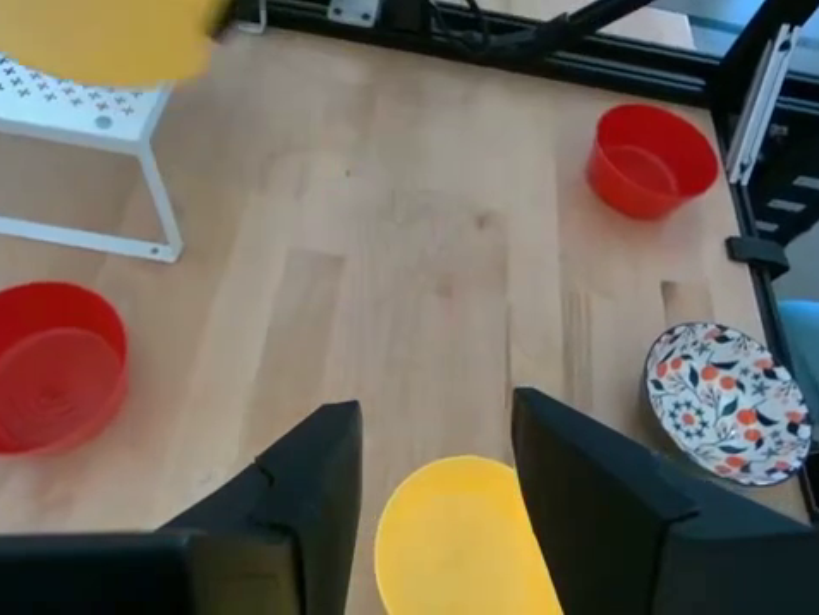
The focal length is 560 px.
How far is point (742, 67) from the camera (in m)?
0.585
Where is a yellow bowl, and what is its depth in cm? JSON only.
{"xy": [462, 566], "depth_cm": 35.7}
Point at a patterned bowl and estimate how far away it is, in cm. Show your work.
Location: (725, 397)
Edge pixels: (683, 449), (773, 359)
Span in the image = √((773 - 683)² + (449 - 359)²) = 127 px
True span ≈ 9.4 cm
Distance from the camera = focal length × true span / span in the image = 560 × 9.4 / 127 = 41.4 cm
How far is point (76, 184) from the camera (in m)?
0.473
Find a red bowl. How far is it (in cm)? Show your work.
Location: (26, 371)
Edge pixels: (24, 286), (24, 452)
Span in the image = 452 - 286 = 166 px
True span ≈ 11.0 cm
Distance from the camera = focal length × true span / span in the image = 560 × 11.0 / 166 = 37.1 cm
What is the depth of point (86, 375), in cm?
39.0
